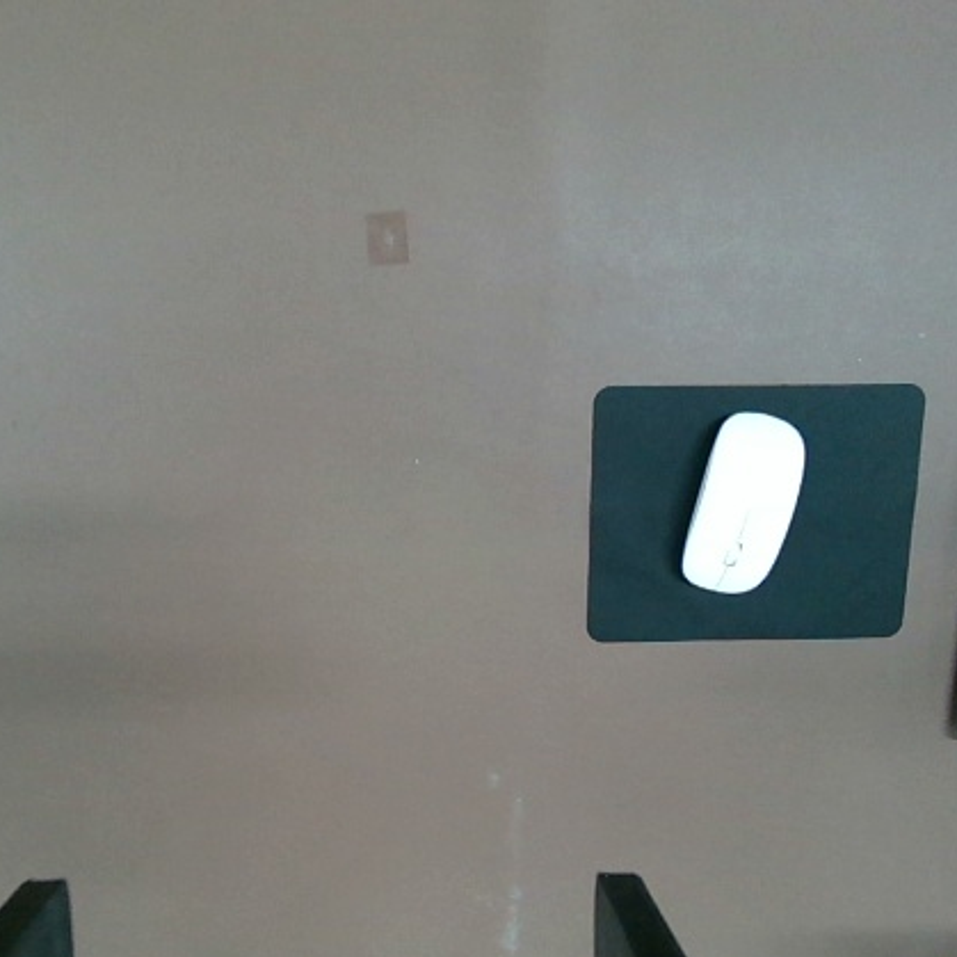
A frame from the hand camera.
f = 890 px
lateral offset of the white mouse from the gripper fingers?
22.9 centimeters right, roughly.
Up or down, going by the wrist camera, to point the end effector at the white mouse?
Should be up.
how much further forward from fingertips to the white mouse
Close to 37.4 centimeters.
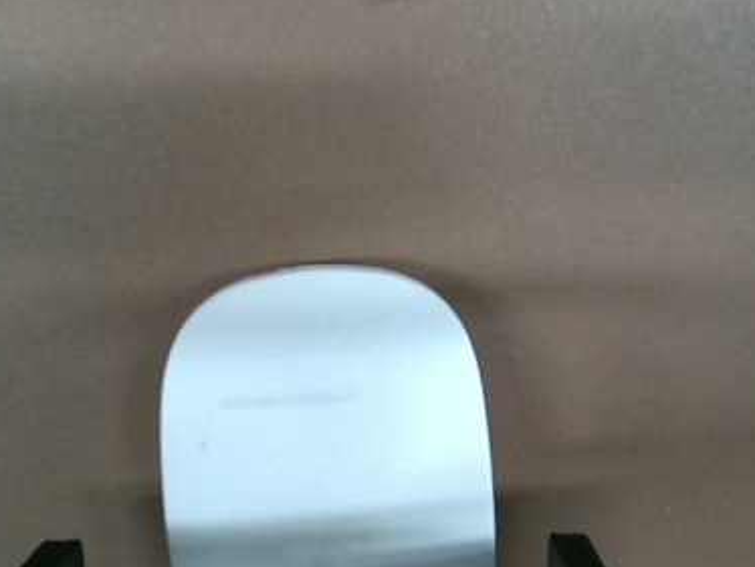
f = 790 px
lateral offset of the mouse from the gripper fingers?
0.3 centimeters right, roughly.
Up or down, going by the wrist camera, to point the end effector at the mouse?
Should be up.
